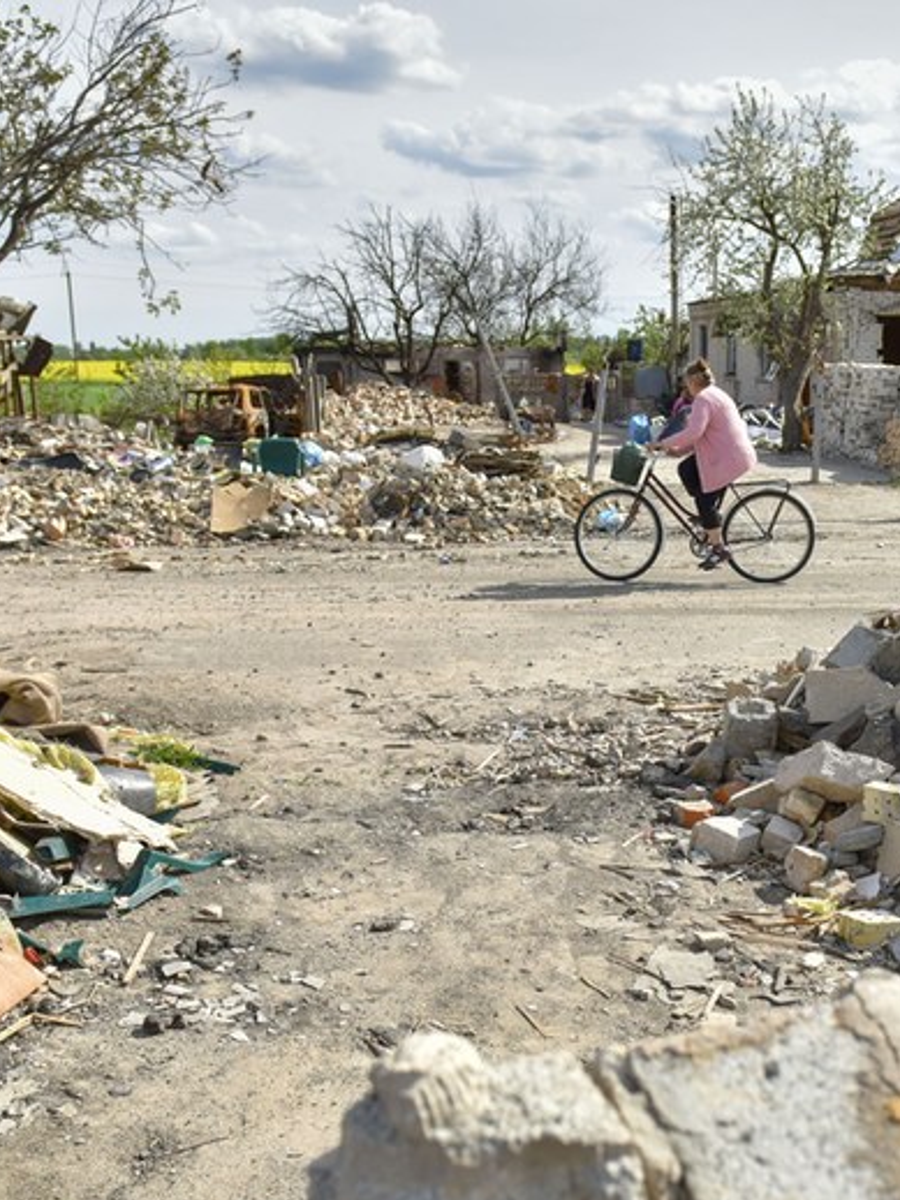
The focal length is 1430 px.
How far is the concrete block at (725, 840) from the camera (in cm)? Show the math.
Endpoints: (690, 840), (759, 840)
Real size ≈ 28.0 cm
Apparent size = 759 − 690 = 69 px
Distance from the camera = focal length × real size / apparent size = 1430 × 28.0 / 69 = 580.3 cm
